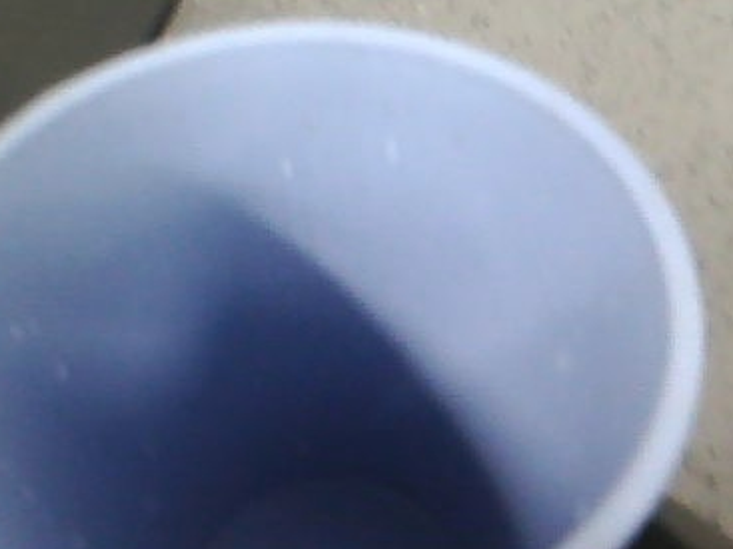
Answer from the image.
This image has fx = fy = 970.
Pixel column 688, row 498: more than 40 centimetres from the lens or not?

no

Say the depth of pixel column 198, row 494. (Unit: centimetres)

17.4 centimetres

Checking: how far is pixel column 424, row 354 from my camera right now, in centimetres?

15.3 centimetres

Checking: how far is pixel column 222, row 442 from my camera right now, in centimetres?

17.1 centimetres

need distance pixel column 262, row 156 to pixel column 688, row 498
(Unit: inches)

4.5 inches

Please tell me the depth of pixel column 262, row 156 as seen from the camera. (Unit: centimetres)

13.3 centimetres

